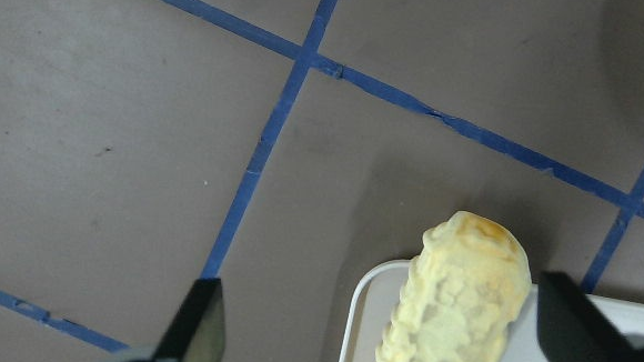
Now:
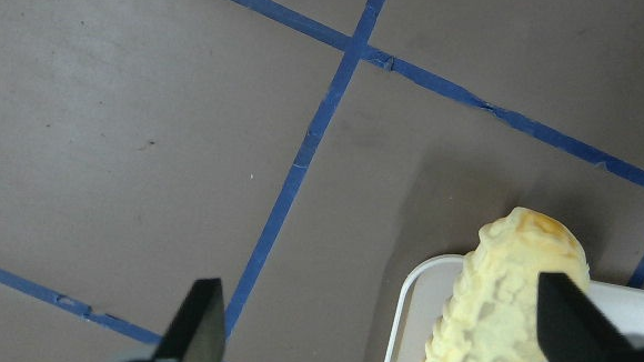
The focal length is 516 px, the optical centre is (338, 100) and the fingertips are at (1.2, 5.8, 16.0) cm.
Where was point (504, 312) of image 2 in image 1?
[446, 315]
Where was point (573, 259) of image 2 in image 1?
[512, 262]
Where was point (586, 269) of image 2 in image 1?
[527, 272]
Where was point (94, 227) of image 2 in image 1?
[52, 232]
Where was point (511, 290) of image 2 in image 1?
[452, 292]
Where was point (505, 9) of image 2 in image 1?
[450, 19]
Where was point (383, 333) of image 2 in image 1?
[337, 339]
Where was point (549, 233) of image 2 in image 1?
[489, 237]
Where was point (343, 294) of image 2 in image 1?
[297, 300]
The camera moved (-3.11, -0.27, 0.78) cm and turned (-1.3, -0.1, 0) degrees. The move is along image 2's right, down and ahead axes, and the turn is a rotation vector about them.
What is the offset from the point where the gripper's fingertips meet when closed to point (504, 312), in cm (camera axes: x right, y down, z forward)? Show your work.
In image 1: (446, 315)
Lens distortion: small
Without the rotation = (446, 315) rotated by (1.3, 0.1, 0) degrees = (446, 301)
Disparity in x = 446 - 504 = -58 px
Pixels from centre = 446 - 338 = 108 px
Depth = (focal length × move right - pixels from centre × move ahead) / disparity = (516 × (-3.11) - 108 × 0.78) / (-58) = (-1604.76 - 84.24) / (-58) = -1689 / (-58) = 29.1 cm
Right of the camera = (x - centre x) × depth / focal length = (504 - 338) × 29.1 / 516 = 9.4 cm
Down from the camera = (y - centre y) × depth / focal length = (312 - 100) × 29.1 / 516 = 12.0 cm
Offset = (right, down, depth) - fingertips = (9.4, 12.0, 29.1) - (1.2, 5.8, 16.0) = (8.2, 6.2, 13.1) cm
Between the fingers? no
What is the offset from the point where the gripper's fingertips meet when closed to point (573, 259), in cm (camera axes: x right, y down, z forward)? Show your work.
In image 1: (512, 262)
Lens distortion: small
Without the rotation = (512, 262) rotated by (1.3, 0.1, 0) degrees = (512, 249)
Disparity in x = 512 - 573 = -61 px
Pixels from centre = 512 - 338 = 174 px
Depth = (focal length × move right - pixels from centre × move ahead) / disparity = (516 × (-3.11) - 174 × 0.78) / (-61) = (-1604.76 - 135.72) / (-61) = -1740.48 / (-61) = 28.5 cm
Right of the camera = (x - centre x) × depth / focal length = (573 - 338) × 28.5 / 516 = 13.0 cm
Down from the camera = (y - centre y) × depth / focal length = (259 - 100) × 28.5 / 516 = 8.8 cm
Offset = (right, down, depth) - fingertips = (13.0, 8.8, 28.5) - (1.2, 5.8, 16.0) = (11.8, 3.0, 12.5) cm
Between the fingers? no
